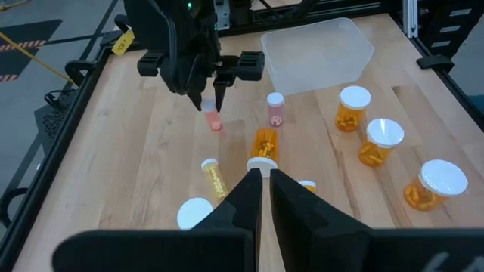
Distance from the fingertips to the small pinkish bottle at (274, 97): 11.8 inches.
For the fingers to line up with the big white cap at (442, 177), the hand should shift 8.6 inches to the right.
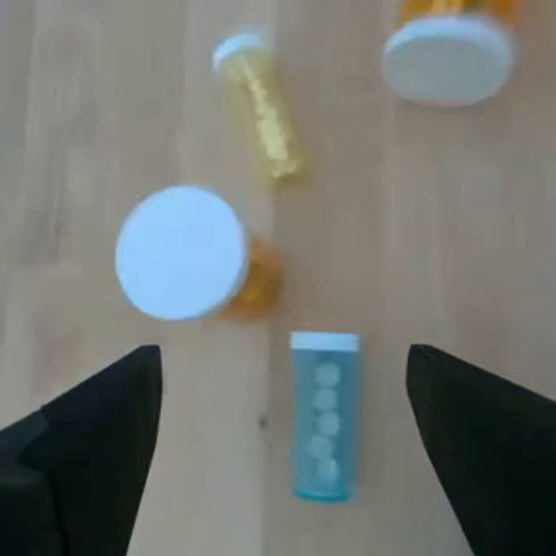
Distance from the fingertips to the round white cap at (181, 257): 2.5 inches.
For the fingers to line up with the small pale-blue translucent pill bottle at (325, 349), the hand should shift 0.8 inches to the right.
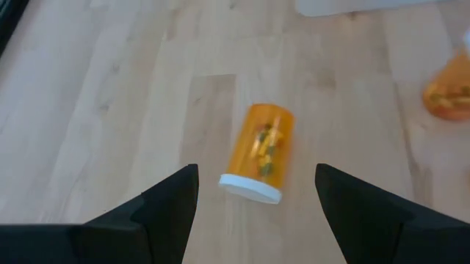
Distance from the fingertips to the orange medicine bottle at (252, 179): 1.8 inches.
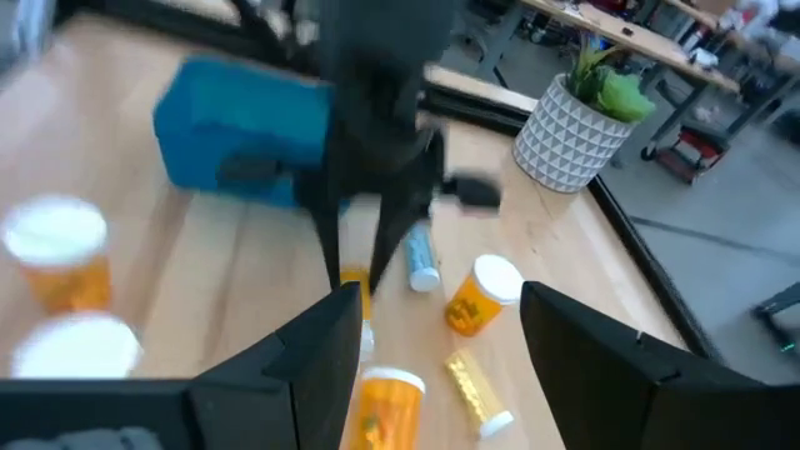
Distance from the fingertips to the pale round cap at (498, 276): 9.0 inches.
